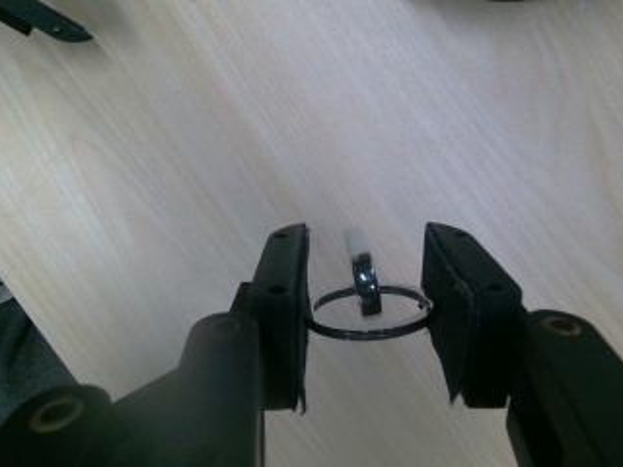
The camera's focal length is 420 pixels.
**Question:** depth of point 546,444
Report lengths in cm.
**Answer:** 6.2 centimetres

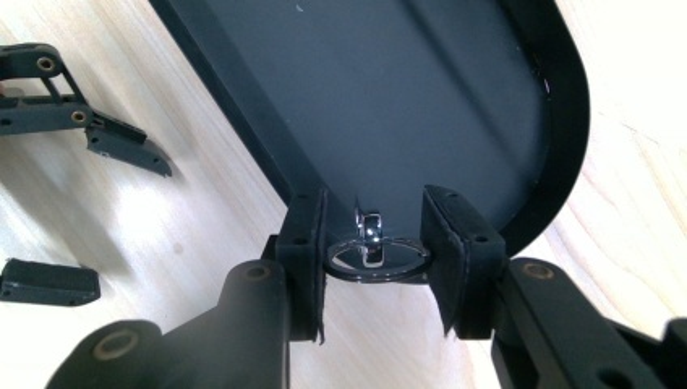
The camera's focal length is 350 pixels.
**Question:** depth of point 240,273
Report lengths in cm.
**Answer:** 7.2 centimetres

